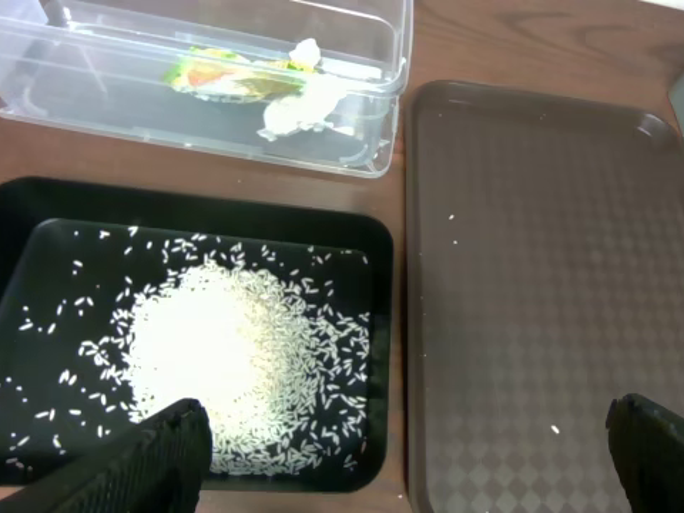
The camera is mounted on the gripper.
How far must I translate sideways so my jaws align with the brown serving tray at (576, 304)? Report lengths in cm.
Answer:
right 14.3 centimetres
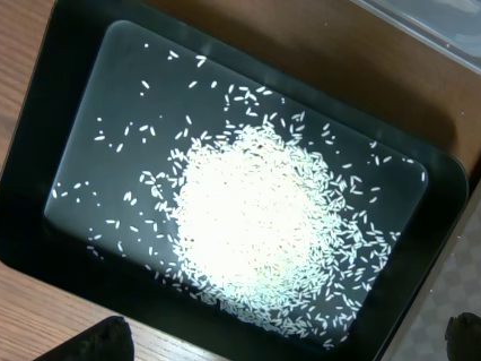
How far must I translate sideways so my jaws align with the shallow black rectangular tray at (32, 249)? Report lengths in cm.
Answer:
left 18.1 centimetres
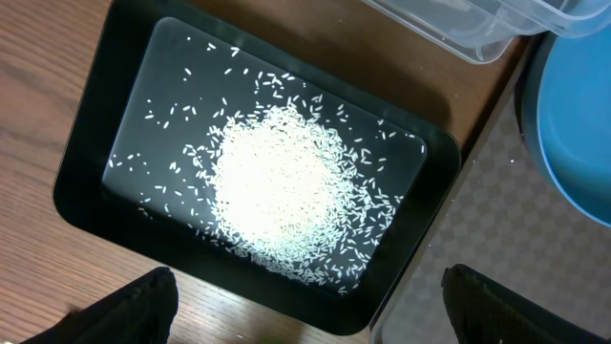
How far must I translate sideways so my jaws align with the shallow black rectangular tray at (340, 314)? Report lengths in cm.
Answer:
right 2.9 centimetres
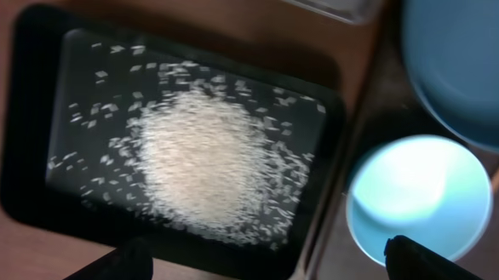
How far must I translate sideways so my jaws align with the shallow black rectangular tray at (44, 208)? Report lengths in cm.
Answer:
left 21.6 centimetres
